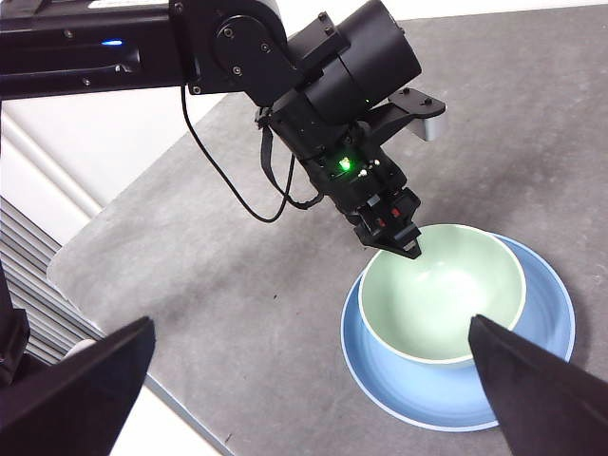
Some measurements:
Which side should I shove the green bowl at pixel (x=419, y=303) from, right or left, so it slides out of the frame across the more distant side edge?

right

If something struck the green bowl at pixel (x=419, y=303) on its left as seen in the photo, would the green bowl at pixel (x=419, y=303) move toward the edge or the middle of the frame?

the edge

